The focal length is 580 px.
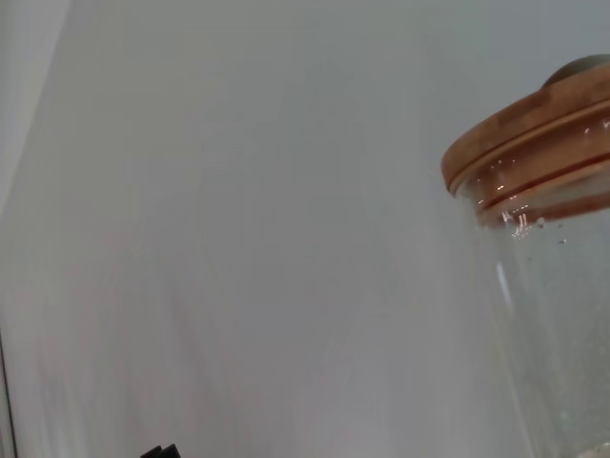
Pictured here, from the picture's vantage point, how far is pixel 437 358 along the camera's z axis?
1.440 feet

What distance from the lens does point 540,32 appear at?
1.088 feet

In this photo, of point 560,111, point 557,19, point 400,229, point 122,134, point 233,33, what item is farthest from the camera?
point 122,134

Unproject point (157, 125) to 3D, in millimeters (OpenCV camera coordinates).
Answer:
(-217, -148, 817)

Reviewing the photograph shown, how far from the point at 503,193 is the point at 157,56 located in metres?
0.666

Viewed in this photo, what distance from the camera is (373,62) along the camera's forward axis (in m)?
0.457

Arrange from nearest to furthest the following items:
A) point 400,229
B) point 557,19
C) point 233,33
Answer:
point 557,19 → point 400,229 → point 233,33

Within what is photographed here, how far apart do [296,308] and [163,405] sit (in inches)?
16.24

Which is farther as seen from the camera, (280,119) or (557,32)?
(280,119)

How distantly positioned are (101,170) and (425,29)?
767 mm

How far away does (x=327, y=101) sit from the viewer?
1.673ft

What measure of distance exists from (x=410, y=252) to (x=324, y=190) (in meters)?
0.114

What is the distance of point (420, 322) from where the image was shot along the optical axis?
448 mm

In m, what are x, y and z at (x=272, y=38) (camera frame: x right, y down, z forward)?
(-0.039, -0.188, 0.569)

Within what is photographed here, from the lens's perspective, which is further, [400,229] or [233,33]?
[233,33]

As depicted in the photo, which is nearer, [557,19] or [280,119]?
[557,19]

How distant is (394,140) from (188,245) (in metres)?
0.403

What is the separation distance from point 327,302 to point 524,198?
0.314 m

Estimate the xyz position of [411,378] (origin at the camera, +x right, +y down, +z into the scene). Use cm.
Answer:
(7.9, 11.8, 46.2)

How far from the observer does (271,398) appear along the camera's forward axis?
2.076 ft

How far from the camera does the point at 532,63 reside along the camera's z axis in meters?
0.341

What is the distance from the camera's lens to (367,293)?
494 millimetres

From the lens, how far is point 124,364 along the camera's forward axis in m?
1.013
